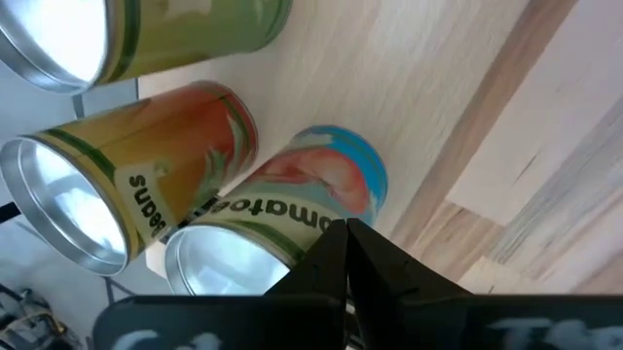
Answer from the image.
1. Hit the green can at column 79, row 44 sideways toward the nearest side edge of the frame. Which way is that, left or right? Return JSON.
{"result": "left"}
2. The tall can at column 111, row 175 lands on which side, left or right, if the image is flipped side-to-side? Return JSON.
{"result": "right"}
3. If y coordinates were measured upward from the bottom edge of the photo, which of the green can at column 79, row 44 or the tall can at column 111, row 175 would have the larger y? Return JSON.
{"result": "the green can"}
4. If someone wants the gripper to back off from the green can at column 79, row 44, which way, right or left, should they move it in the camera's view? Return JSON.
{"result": "right"}
